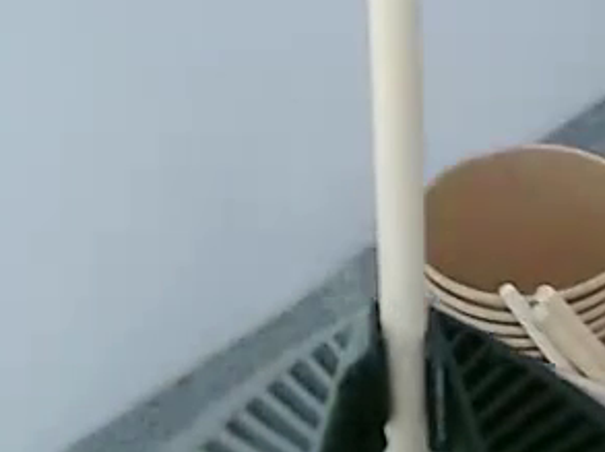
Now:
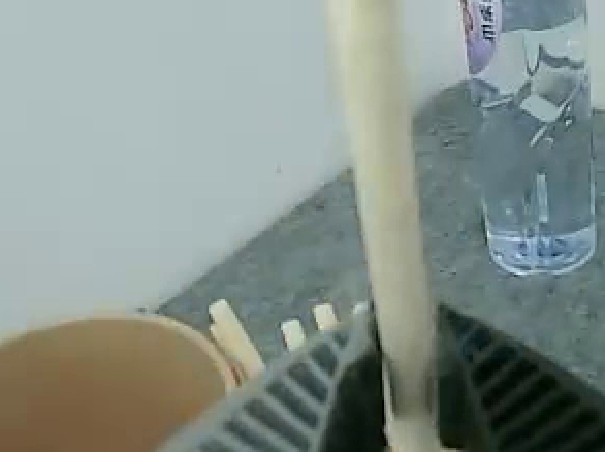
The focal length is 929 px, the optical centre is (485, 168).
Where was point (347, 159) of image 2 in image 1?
out of view
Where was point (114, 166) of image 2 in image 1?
[467, 56]
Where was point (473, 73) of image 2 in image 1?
out of view
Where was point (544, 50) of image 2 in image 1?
out of view
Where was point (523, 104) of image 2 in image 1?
out of view
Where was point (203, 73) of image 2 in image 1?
out of view
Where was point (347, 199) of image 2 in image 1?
out of view
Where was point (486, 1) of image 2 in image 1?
out of view
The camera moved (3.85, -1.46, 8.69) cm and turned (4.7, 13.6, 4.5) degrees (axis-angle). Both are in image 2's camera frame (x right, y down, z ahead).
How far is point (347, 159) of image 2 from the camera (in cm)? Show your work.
In image 1: out of view, so can't triangulate
Depth ≈ 64.0 cm
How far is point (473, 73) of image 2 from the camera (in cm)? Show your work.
In image 1: out of view, so can't triangulate
Depth ≈ 47.2 cm
